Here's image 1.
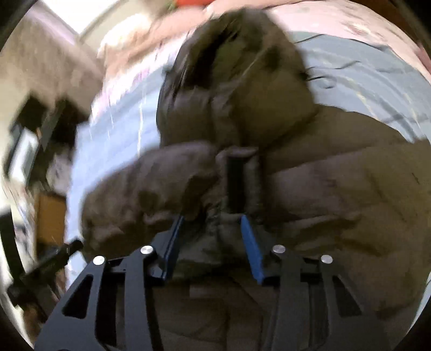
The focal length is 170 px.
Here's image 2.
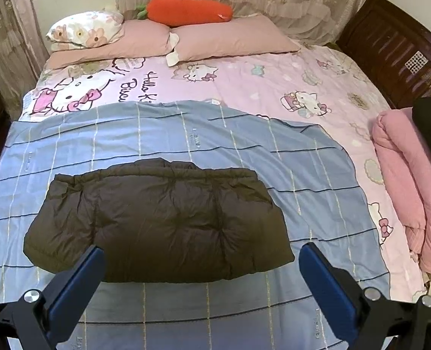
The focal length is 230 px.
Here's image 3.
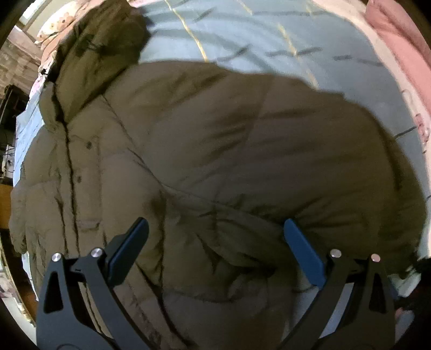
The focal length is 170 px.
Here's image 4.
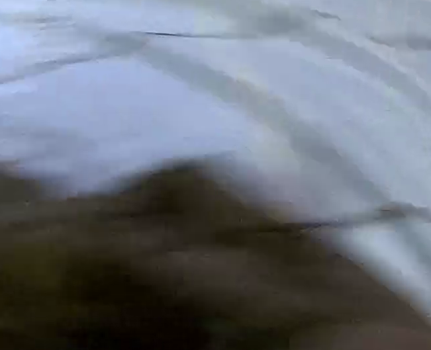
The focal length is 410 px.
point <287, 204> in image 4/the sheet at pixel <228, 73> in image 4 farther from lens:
sheet at pixel <228, 73> in image 4
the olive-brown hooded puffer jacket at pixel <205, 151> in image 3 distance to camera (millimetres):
144
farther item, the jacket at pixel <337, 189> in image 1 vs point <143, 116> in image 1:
point <143, 116> in image 1
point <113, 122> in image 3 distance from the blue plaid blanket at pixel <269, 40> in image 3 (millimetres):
265
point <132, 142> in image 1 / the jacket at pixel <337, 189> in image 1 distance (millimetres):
370
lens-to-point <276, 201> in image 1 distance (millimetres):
154
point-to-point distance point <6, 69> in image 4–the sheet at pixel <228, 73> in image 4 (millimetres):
160
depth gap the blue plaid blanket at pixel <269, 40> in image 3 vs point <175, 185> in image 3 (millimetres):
39
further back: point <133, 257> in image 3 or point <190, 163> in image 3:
point <190, 163> in image 3
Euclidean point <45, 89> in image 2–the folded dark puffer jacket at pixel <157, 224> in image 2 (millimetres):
938
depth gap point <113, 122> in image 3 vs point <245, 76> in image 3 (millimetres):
28
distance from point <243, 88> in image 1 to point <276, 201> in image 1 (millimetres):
123
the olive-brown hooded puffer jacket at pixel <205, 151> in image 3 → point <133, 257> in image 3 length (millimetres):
103
